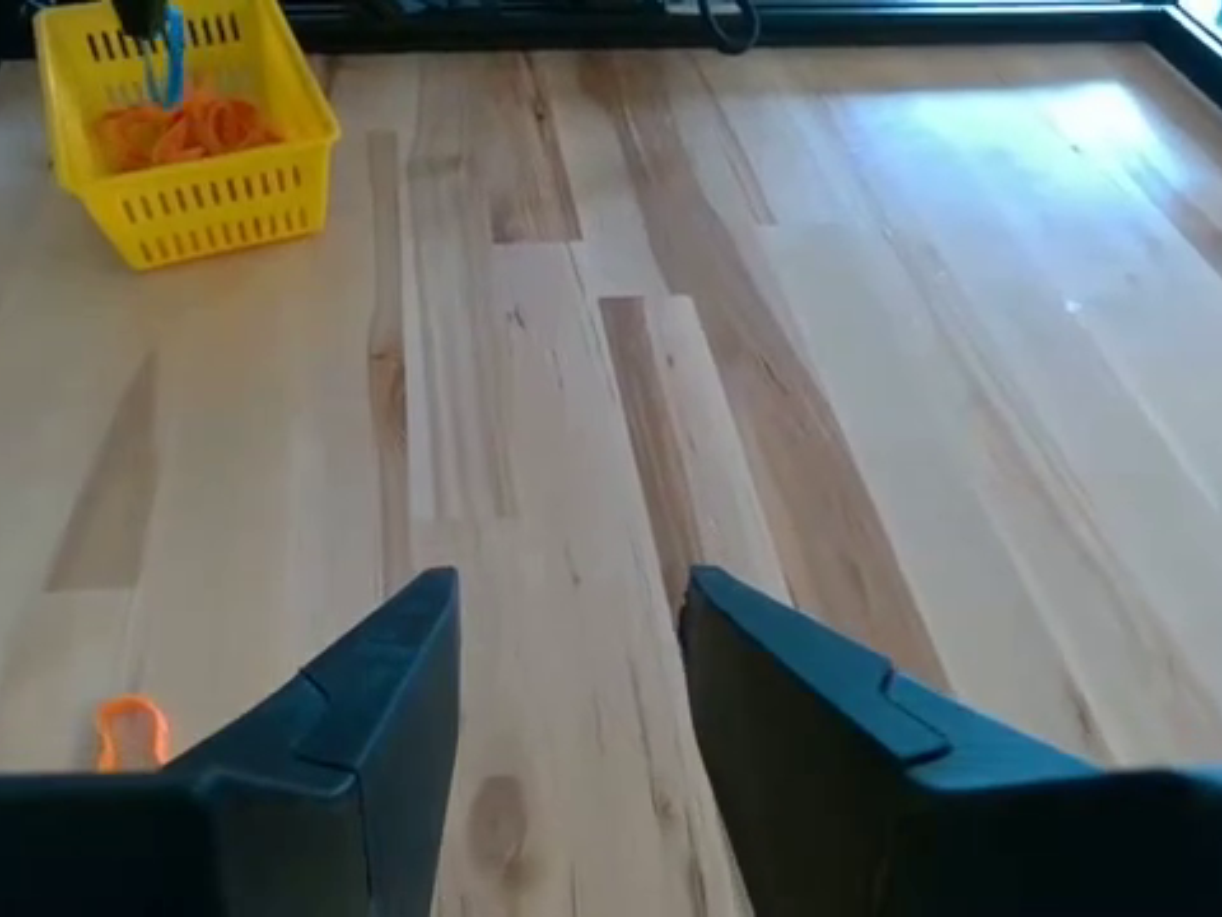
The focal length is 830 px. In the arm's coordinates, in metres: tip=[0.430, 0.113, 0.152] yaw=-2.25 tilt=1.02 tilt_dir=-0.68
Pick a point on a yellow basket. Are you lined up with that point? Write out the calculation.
Yellow basket: at (197, 207)
Spot straight below the gripper: (537, 870)
Offset right in the image: about -0.144 m
Offset up in the image: about 0.248 m
Image right, in the arm's axes = (cos(yaw), sin(yaw)) = (cos(-2.25), sin(-2.25)) = (-0.628, -0.778)
Image up, in the arm's axes = (-sin(yaw), cos(yaw)) = (0.778, -0.628)
Move = offset right * image right + offset up * image up = -0.144 * (-0.628, -0.778) + 0.248 * (0.778, -0.628) = (0.283, -0.044) m
New position = tip + move = (0.430, 0.113) + (0.283, -0.044) = (0.713, 0.069) m
Distance to move = sqrt(0.283^2 + (-0.044)^2) = 0.286 m
Lined up (within 0.02 m)? 0.286 >= 0.02, so no
